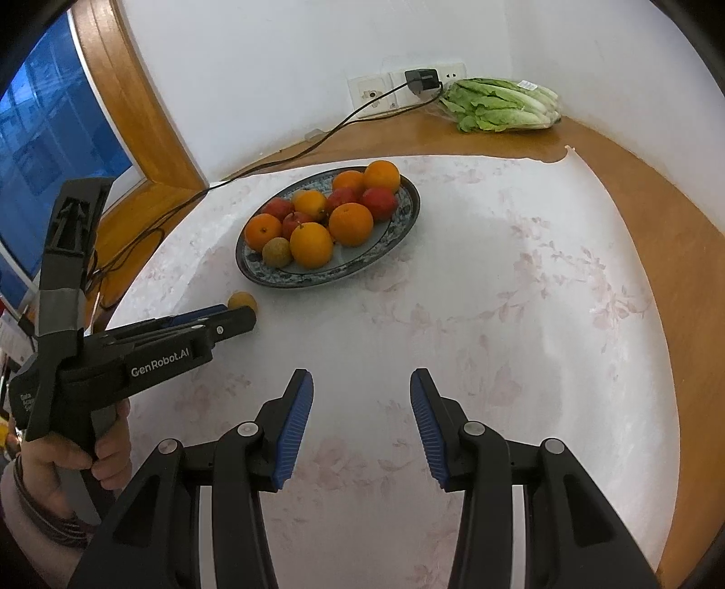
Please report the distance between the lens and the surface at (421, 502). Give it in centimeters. That's 11.3 cm.
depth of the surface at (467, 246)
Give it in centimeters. The surface at (467, 246) sits about 20.3 cm away.
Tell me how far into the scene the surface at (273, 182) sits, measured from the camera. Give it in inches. The depth is 14.7 in.
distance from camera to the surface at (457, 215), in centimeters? Somewhere near 22.6 cm.
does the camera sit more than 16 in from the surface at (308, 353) nope
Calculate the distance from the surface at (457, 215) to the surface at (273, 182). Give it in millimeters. That's roughly 281 mm.
